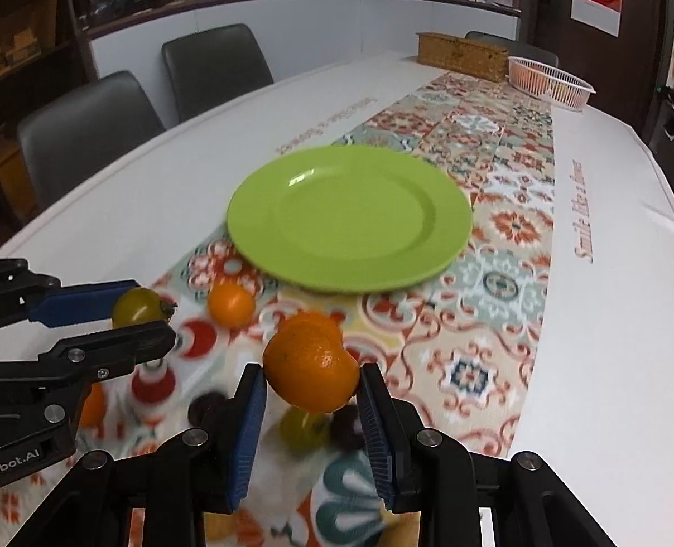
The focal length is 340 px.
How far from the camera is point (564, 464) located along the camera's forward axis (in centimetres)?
15.5

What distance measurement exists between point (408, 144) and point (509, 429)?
1.214 ft

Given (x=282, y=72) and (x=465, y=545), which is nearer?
(x=465, y=545)

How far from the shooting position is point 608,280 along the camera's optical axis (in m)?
0.262

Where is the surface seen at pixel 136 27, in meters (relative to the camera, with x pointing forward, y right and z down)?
(0.699, -0.579, -0.746)

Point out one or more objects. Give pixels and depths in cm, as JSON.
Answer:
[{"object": "orange", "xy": [309, 368], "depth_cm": 10.6}]

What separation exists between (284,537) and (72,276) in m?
0.306

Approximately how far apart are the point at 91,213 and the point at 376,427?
0.430m

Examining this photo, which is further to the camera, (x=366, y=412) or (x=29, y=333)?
(x=29, y=333)

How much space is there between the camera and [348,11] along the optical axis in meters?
1.468

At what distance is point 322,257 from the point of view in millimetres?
272

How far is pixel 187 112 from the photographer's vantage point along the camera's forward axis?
90.5 cm

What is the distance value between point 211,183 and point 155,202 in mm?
71

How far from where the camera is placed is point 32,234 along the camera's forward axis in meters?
0.328

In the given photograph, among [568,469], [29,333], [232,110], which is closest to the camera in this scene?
[568,469]

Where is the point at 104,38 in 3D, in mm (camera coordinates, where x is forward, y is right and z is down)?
(635, -642, -679)

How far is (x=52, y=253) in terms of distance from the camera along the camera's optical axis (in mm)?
299

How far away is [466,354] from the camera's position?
216 millimetres
